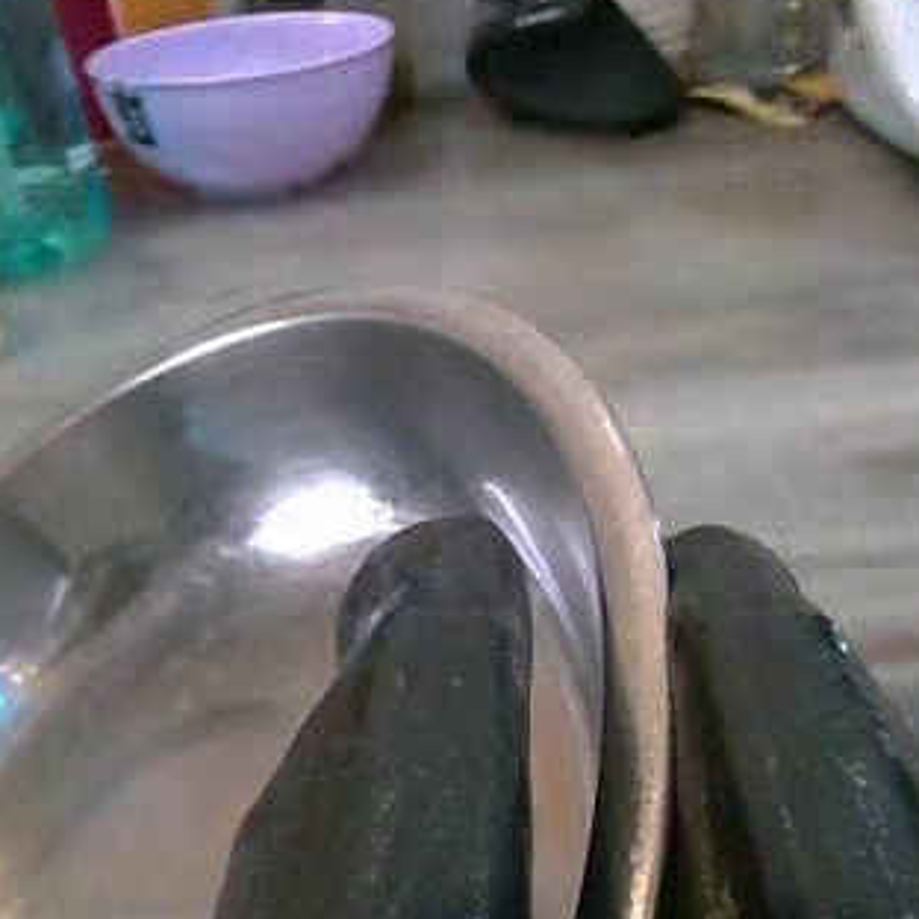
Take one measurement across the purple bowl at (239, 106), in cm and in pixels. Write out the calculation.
Physical size ≈ 12.2 cm
Edges: (110, 121), (388, 90)
Size in the image = √((388 - 110)² + (121 - 90)²) = 280 px
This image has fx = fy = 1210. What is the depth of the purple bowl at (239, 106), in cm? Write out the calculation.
Distance = focal length × physical size / size in the image = 1210 × 12.2 / 280 = 52.7 cm
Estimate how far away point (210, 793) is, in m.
0.165
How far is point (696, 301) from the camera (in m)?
0.402
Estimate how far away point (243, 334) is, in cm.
16.7
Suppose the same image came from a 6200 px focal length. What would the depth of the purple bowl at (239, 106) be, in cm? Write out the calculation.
Distance = focal length × physical size / size in the image = 6200 × 12.2 / 280 = 270.1 cm
